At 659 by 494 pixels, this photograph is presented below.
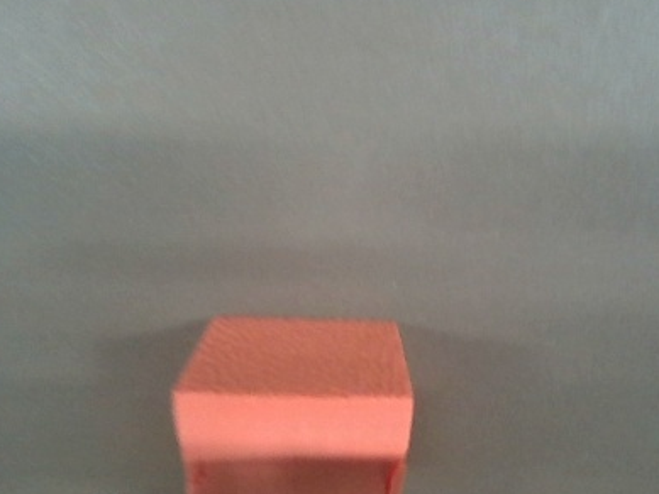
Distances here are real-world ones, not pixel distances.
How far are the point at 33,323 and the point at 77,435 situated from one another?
4.1cm

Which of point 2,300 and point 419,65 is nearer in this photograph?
point 419,65

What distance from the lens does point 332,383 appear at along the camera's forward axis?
0.163 metres

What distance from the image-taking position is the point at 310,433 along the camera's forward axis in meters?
0.155

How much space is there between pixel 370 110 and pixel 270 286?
0.061 m

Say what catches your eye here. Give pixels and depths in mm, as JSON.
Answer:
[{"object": "orange block", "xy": [297, 464], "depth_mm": 156}]

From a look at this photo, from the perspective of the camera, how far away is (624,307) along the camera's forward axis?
20.1cm

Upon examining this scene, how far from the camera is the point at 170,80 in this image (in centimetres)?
19.3

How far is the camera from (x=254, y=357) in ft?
0.581

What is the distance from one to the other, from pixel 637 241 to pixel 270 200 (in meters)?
0.113

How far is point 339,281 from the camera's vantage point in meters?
0.204

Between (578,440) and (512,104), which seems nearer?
(512,104)

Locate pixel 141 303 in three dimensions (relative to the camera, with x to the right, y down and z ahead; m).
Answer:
(-0.059, 0.018, 0.208)

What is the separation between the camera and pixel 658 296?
200 millimetres

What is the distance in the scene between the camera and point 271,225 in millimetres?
201

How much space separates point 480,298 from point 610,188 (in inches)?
2.00

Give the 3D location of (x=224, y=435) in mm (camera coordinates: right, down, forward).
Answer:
(-25, 45, 155)
